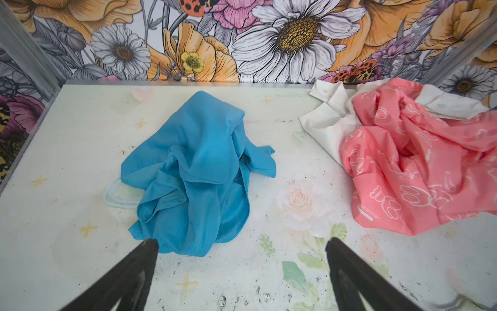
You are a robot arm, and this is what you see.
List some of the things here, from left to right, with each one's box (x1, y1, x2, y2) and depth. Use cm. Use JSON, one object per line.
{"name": "light blue face mask", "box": [104, 178, 145, 209], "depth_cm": 32.5}
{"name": "blue cloth", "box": [121, 91, 276, 257], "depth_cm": 23.7}
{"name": "white cloth", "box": [299, 79, 488, 165], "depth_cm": 45.6}
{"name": "pink cloth", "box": [340, 79, 497, 235], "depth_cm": 29.4}

